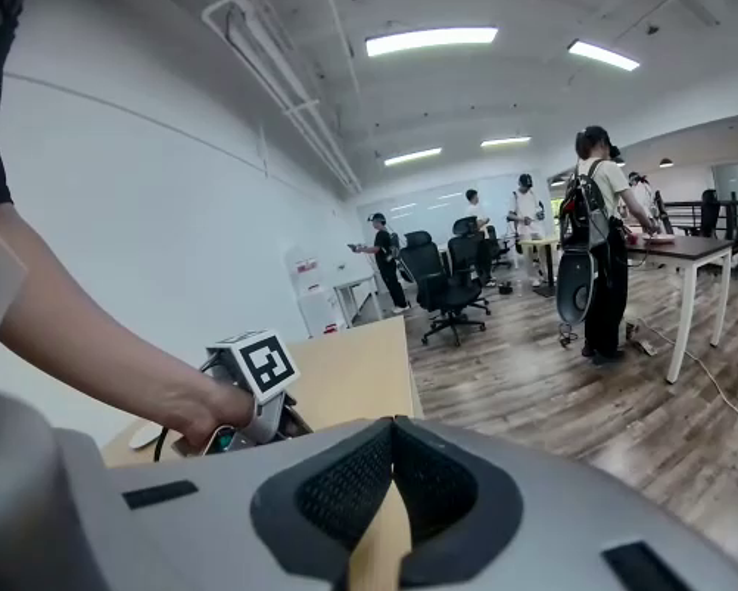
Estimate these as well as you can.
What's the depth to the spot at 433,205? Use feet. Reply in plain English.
From where the picture was taken, the spot at 433,205 is about 14.3 feet away.

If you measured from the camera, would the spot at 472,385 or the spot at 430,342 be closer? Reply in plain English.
Between the spot at 430,342 and the spot at 472,385, the nearer to the camera turns out to be the spot at 472,385.

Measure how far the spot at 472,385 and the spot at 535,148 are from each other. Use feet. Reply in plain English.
Taking depth into account, the spot at 472,385 and the spot at 535,148 are 18.3 feet apart.

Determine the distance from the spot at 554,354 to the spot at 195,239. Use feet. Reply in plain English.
In the real scene, the spot at 554,354 and the spot at 195,239 are separated by 8.0 feet, point to point.

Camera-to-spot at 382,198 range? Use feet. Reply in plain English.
From the lens, the spot at 382,198 is about 14.7 feet away.

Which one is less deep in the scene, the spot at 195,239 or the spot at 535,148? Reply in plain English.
In the comparison between the spot at 195,239 and the spot at 535,148, the closer to the camera is the spot at 195,239.

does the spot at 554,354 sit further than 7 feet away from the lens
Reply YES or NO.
NO

